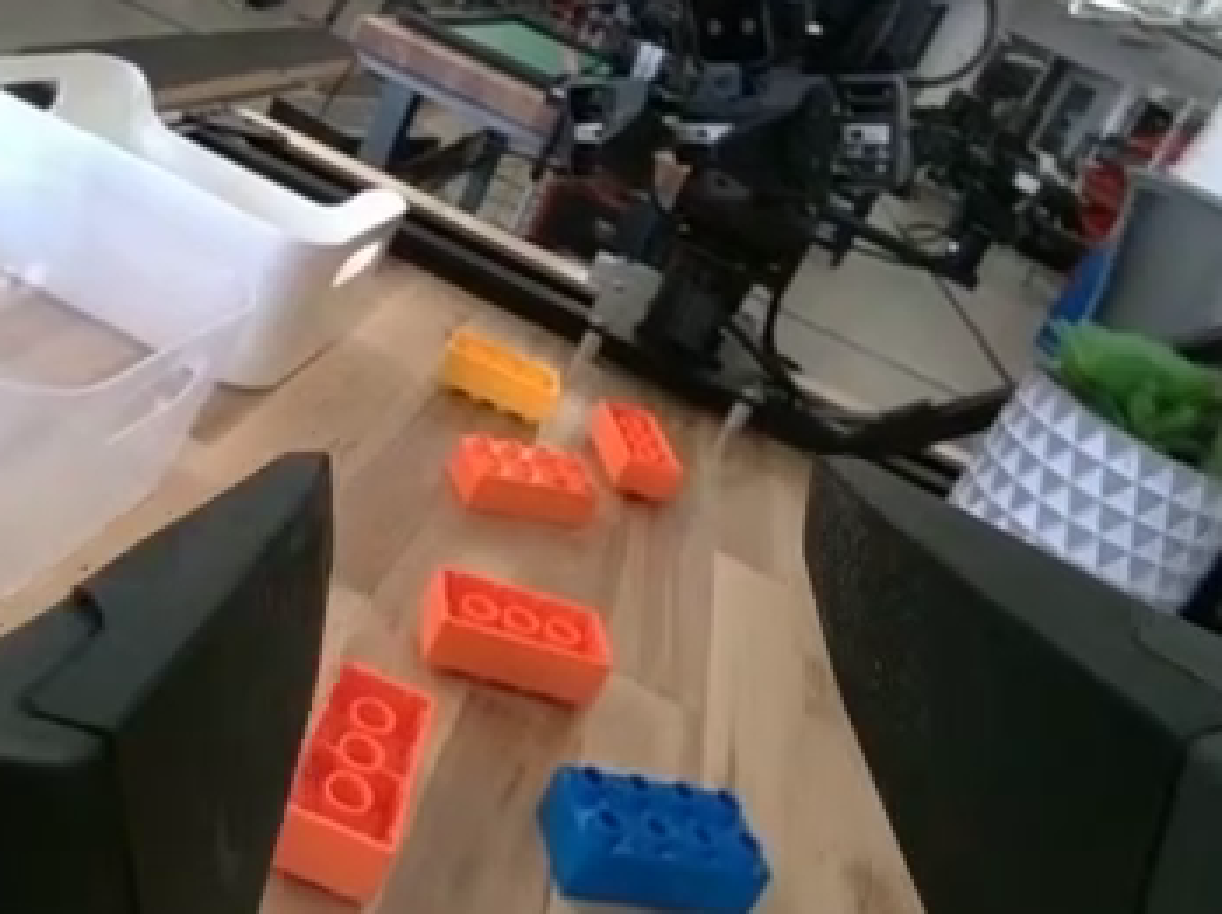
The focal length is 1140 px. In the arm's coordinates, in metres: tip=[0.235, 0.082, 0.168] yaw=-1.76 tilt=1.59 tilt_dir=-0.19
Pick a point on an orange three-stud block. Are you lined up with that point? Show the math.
Orange three-stud block: at (505, 635)
Spot straight below the gripper: below the picture
Error right in the picture ≈ 0.063 m
Error up in the picture ≈ 0.232 m
Picture right, in the arm's axes = (cos(yaw), sin(yaw)) = (cos(-1.76), sin(-1.76)) = (-0.188, -0.982)
Picture up, in the arm's axes = (-sin(yaw), cos(yaw)) = (0.982, -0.188)
Move = error right · picture right + error up · picture up = 0.063 · (-0.188, -0.982) + 0.232 · (0.982, -0.188) = (0.216, -0.105) m
New position = tip + move = (0.235, 0.082) + (0.216, -0.105) = (0.451, -0.023) m
Length of the move = √(0.216² + (-0.105)²) = 0.240 m
Lined up (within 0.02 m)? 0.240 ≥ 0.02, so no
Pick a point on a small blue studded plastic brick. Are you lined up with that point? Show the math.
Small blue studded plastic brick: at (656, 849)
Spot straight below the gripper: below the picture
Error right in the picture ≈ 0.109 m
Error up in the picture ≈ 0.158 m
Picture right, in the arm's axes = (cos(yaw), sin(yaw)) = (cos(-1.76), sin(-1.76)) = (-0.188, -0.982)
Picture up, in the arm's axes = (-sin(yaw), cos(yaw)) = (0.982, -0.188)
Move = error right · picture right + error up · picture up = 0.109 · (-0.188, -0.982) + 0.158 · (0.982, -0.188) = (0.135, -0.137) m
New position = tip + move = (0.235, 0.082) + (0.135, -0.137) = (0.370, -0.055) m
Length of the move = √(0.135² + (-0.137)²) = 0.192 m
Lined up (within 0.02 m)? 0.192 ≥ 0.02, so no
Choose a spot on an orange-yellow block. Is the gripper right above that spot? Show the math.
Orange-yellow block: at (523, 481)
Spot straight below the gripper: below the picture
Error right in the picture ≈ 0.072 m
Error up in the picture ≈ 0.351 m
Picture right, in the arm's axes = (cos(yaw), sin(yaw)) = (cos(-1.76), sin(-1.76)) = (-0.188, -0.982)
Picture up, in the arm's axes = (-sin(yaw), cos(yaw)) = (0.982, -0.188)
Move = error right · picture right + error up · picture up = 0.072 · (-0.188, -0.982) + 0.351 · (0.982, -0.188) = (0.331, -0.137) m
New position = tip + move = (0.235, 0.082) + (0.331, -0.137) = (0.566, -0.055) m
Length of the move = √(0.331² + (-0.137)²) = 0.358 m
Lined up (within 0.02 m)? 0.358 ≥ 0.02, so no
